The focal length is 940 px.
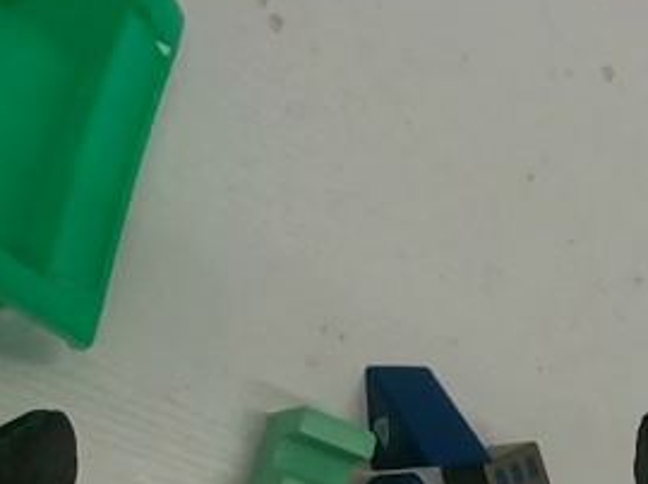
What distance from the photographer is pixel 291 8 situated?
0.393 meters

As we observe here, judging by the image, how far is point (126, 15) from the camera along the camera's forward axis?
12.15 inches

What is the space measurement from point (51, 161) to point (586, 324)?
24.4 cm

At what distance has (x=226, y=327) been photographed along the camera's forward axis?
1.132ft

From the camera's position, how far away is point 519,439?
0.391 metres

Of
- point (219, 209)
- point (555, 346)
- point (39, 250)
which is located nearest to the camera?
point (39, 250)

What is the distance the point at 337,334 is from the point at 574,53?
0.659 feet

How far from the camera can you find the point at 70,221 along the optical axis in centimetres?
28.5

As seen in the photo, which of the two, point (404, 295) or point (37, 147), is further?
point (404, 295)

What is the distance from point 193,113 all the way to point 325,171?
5.7cm

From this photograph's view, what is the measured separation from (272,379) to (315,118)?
0.356 ft

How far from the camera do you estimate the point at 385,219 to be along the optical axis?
1.271 feet

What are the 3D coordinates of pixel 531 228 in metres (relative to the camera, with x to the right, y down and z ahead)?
(0.095, -0.006, 0.422)

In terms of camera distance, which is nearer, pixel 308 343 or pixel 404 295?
pixel 308 343

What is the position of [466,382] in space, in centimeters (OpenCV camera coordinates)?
(6.0, 5.9, 38.6)

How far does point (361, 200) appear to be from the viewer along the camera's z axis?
385 mm

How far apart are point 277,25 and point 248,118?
1.74 inches

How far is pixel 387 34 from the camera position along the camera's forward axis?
412mm

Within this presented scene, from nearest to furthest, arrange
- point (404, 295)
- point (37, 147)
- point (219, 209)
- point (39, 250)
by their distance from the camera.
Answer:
point (39, 250)
point (37, 147)
point (219, 209)
point (404, 295)

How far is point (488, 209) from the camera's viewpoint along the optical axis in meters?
0.414

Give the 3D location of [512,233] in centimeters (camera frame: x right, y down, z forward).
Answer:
(8.5, -0.3, 41.6)

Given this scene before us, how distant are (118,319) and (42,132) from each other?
0.069 m
